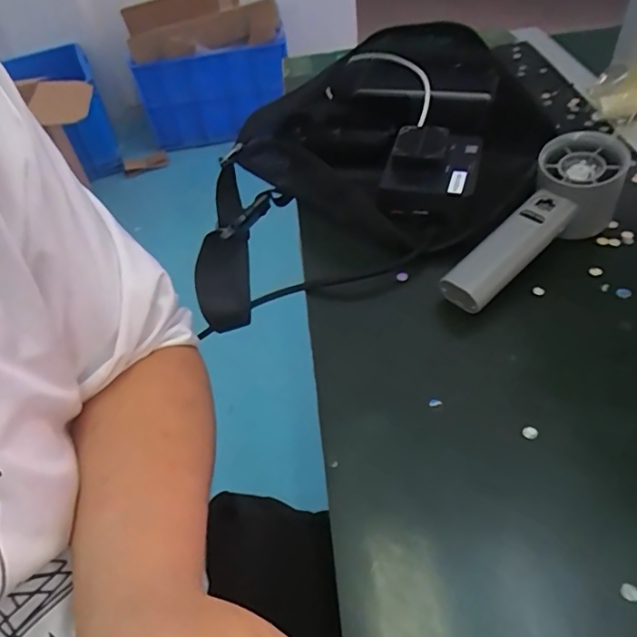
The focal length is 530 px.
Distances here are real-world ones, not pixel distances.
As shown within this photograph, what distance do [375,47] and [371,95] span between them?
0.049 metres

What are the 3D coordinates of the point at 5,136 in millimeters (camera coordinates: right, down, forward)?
(-131, -76, 220)

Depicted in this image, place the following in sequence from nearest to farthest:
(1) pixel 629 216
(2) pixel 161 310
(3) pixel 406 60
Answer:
(2) pixel 161 310
(1) pixel 629 216
(3) pixel 406 60

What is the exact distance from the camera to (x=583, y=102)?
52.7cm

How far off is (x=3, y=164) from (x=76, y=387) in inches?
5.10

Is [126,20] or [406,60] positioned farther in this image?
[126,20]

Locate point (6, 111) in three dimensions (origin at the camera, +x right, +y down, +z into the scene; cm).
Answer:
(-13.2, -8.8, 22.4)

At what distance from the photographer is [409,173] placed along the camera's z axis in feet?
1.334

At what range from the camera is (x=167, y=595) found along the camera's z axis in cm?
19.2

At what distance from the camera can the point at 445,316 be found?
0.361 meters

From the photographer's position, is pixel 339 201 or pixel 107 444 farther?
pixel 339 201

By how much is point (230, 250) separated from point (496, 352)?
25.2cm

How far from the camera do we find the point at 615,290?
35.6 cm

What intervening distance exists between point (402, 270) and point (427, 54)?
0.709ft

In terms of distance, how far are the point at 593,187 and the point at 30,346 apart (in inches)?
13.64

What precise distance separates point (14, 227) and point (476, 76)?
0.385 meters

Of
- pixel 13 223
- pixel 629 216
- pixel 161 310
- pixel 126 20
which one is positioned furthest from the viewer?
pixel 126 20

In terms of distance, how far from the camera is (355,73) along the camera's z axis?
50.6 centimetres

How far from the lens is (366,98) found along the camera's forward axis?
49.5 cm

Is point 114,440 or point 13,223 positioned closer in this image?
point 13,223

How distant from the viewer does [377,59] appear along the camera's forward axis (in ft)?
1.635

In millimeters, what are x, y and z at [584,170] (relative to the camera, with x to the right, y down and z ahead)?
(187, -104, 369)

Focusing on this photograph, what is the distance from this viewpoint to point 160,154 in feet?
7.133
